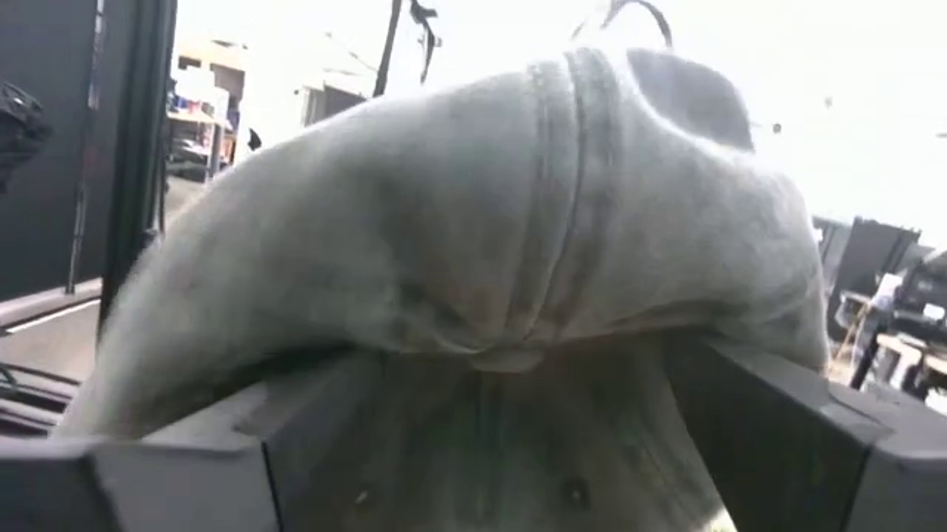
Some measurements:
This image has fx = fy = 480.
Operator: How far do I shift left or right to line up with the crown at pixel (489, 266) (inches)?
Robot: 0.3 inches to the left.
